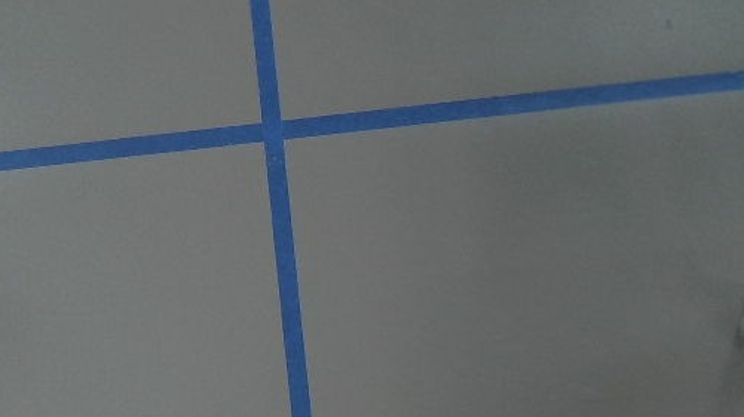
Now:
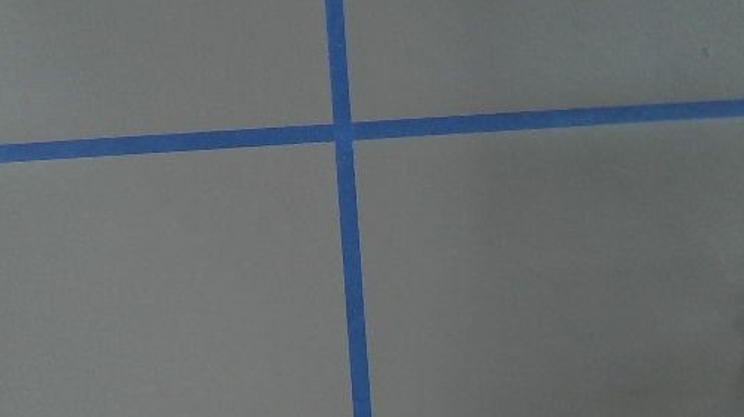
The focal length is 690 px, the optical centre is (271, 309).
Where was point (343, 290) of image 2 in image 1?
[278, 300]
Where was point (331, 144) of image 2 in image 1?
[261, 145]
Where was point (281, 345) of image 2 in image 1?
[213, 362]
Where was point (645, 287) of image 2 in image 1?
[611, 285]
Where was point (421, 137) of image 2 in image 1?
[356, 132]
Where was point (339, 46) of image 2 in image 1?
[265, 40]
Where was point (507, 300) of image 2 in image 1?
[457, 305]
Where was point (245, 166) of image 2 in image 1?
[169, 173]
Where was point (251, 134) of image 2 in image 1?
[175, 138]
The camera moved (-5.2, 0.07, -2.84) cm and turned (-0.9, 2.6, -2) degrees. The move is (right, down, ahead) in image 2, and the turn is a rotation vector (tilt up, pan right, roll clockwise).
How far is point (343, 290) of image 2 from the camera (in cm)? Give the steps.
Match in image 1: (278, 300)
Lens distortion: small
Without the rotation = (278, 300) rotated by (0.9, -2.6, 2) degrees = (247, 289)
Shift in x = 247 - 343 = -96 px
Pixels from centre = 247 - 271 = -24 px
Depth = (focal length × move right - pixels from centre × move ahead) / shift = (690 × (-5.2) - (-24) × (-2.84)) / (-96) = (-3588 - 68.16) / (-96) = -3656.16 / (-96) = 38.1 cm
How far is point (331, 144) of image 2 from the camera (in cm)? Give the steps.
Match in image 1: (261, 145)
Lens distortion: small
Without the rotation = (261, 145) rotated by (0.9, -2.6, 2) degrees = (236, 132)
Shift in x = 236 - 331 = -95 px
Pixels from centre = 236 - 271 = -35 px
Depth = (focal length × move right - pixels from centre × move ahead) / shift = (690 × (-5.2) - (-35) × (-2.84)) / (-95) = (-3588 - 99.4) / (-95) = -3687.4 / (-95) = 38.8 cm
